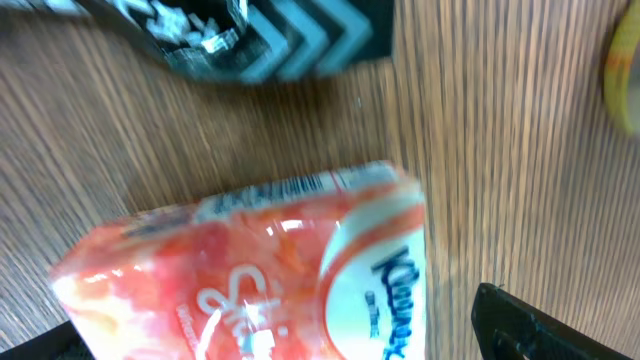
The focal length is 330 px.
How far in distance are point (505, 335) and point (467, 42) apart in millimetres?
73

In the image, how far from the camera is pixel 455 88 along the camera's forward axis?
0.085m

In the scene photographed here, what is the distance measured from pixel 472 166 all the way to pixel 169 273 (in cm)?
8.4

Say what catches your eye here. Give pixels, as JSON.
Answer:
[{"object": "tissue pack", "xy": [250, 270]}]

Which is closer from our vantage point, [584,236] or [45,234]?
[45,234]

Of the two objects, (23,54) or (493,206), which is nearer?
(23,54)

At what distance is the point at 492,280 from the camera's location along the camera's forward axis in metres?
0.115

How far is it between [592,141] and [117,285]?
5.18 inches

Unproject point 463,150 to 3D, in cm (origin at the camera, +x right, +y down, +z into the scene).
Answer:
(4.2, -0.8, 9.3)

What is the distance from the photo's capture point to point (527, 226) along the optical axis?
10.8 centimetres

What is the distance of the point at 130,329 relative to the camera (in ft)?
0.209

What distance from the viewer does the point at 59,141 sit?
7.7cm

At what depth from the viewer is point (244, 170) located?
0.282 ft

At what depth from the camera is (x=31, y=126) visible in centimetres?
7.5

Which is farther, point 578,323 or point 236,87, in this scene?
point 578,323

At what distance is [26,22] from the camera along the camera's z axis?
0.067 meters

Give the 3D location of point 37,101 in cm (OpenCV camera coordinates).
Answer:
(-6.4, -1.8, 7.3)
